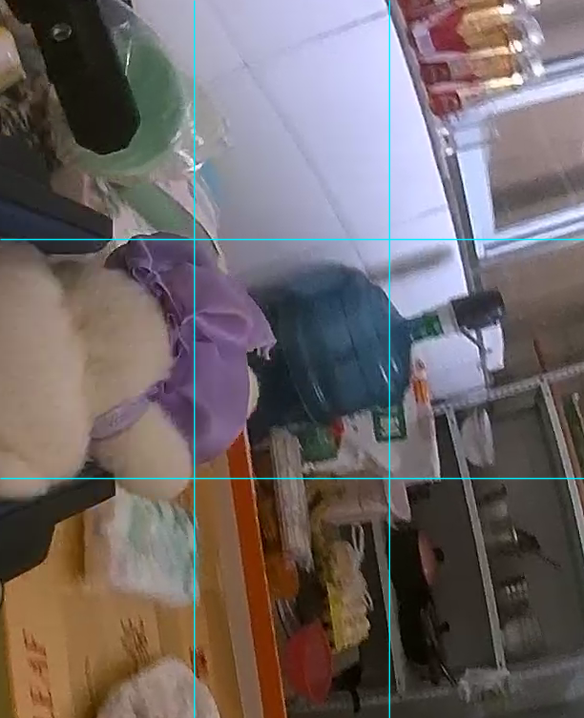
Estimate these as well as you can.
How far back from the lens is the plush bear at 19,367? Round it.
About 3 in.
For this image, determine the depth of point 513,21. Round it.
About 25 in.
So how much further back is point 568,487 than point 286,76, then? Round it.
About 44 in.
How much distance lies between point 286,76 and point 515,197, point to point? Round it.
About 29 in.
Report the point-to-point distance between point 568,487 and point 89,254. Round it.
About 80 in.
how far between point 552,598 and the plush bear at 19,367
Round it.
About 90 in.
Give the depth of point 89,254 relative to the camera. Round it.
About 4 in.
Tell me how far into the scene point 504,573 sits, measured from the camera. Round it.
About 79 in.
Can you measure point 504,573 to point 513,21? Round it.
About 75 in.
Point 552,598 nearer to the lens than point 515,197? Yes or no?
No.
